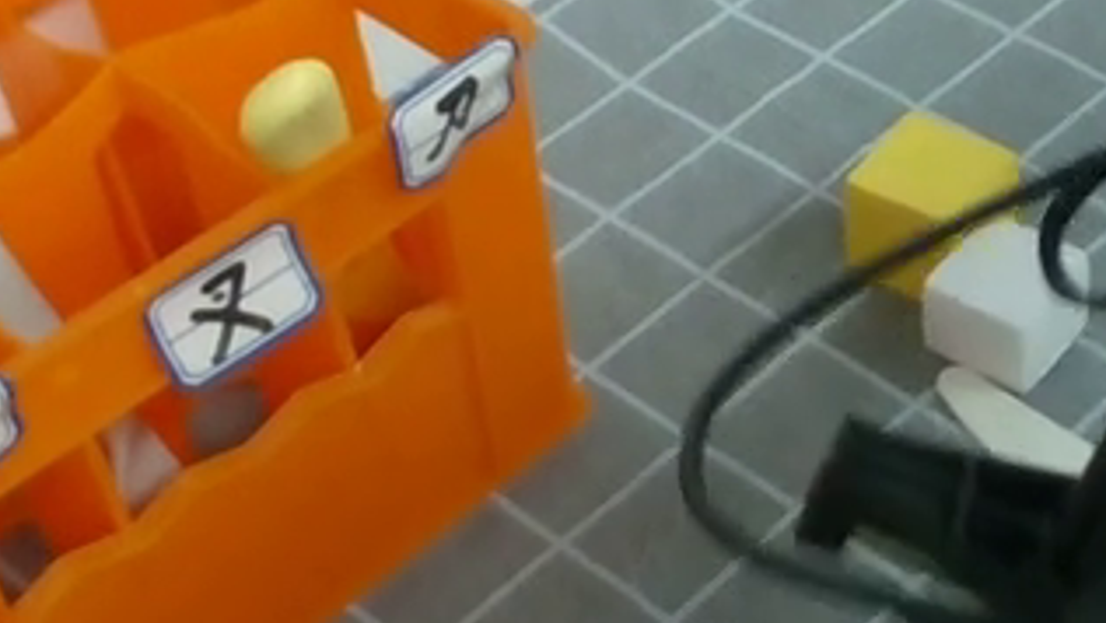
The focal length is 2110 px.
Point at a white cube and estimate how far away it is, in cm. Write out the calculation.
Location: (995, 320)
Edges: (951, 256), (1055, 360)
Size in the image = sqrt((1055 - 951)^2 + (360 - 256)^2) = 147 px
Actual size: about 4.1 cm
Distance = focal length * actual size / size in the image = 2110 * 4.1 / 147 = 58.9 cm
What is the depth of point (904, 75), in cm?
69.3
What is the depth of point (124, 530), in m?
0.467
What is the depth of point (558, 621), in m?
0.543
